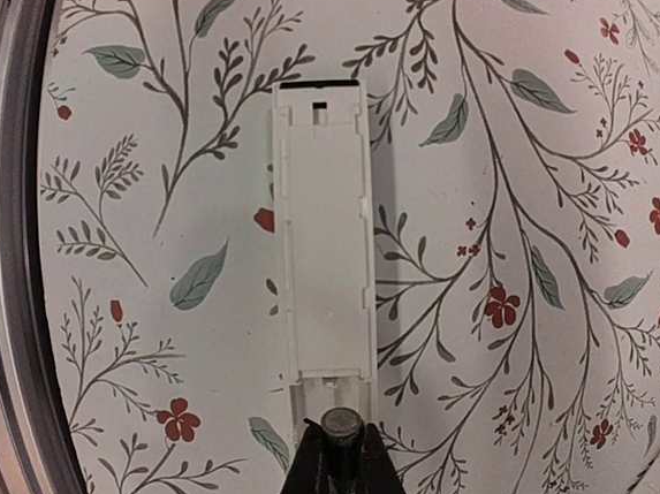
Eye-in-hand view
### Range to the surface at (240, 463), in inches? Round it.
5

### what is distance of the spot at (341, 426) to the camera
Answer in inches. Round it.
3

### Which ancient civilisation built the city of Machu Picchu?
The Inca civilisation

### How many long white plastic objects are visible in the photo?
One

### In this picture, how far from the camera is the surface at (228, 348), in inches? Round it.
5

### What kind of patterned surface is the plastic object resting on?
A surface with a floral and leaf print

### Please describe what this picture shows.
A long, narrow white plastic piece lies on a pale surface printed with red flowers, green leaves and branches, with a dark gripper at the bottom edge.

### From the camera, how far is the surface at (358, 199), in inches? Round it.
4

